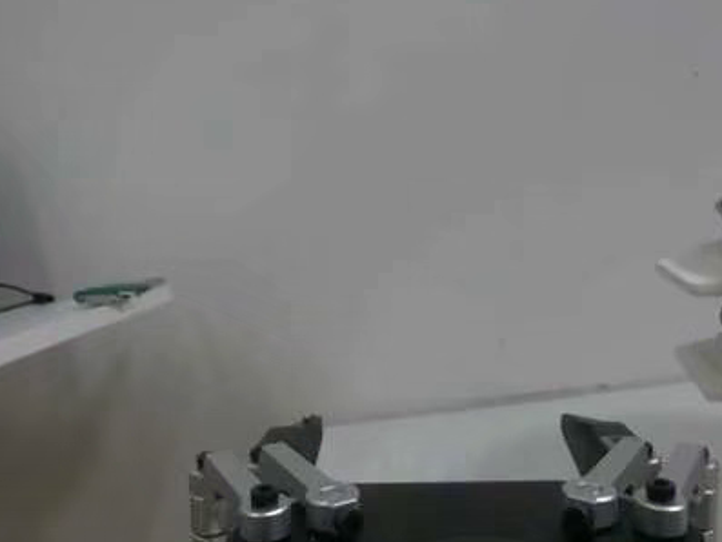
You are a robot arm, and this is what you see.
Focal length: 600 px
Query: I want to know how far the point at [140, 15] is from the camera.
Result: That's 0.711 m.
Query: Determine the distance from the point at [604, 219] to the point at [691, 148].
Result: My estimate is 0.114 m.
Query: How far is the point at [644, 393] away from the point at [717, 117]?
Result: ~0.300 m
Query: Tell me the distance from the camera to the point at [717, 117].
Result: Close to 0.589 m.
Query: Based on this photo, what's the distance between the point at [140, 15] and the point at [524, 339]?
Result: ~0.575 m
